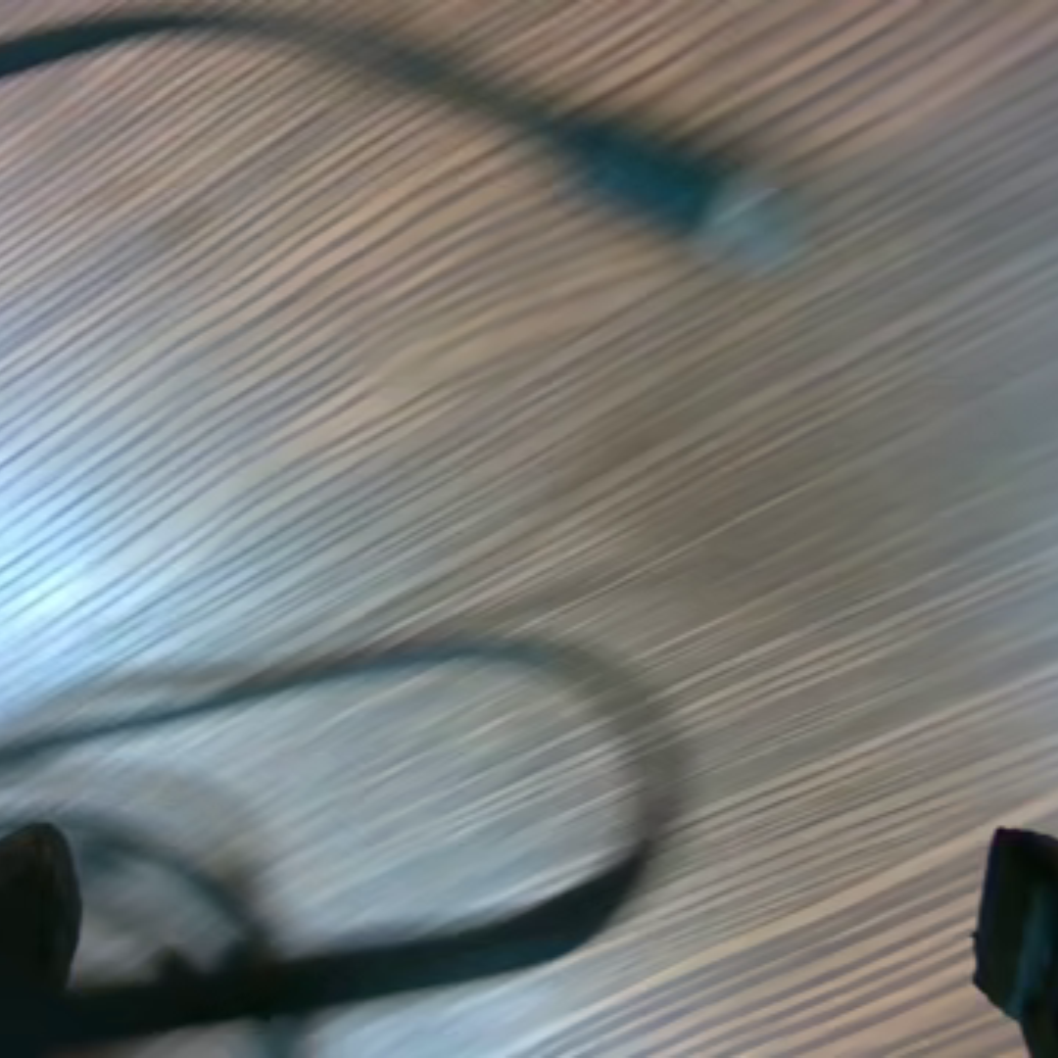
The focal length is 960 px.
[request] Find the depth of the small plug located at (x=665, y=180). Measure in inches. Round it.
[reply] 6 in
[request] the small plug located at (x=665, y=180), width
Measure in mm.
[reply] 14 mm
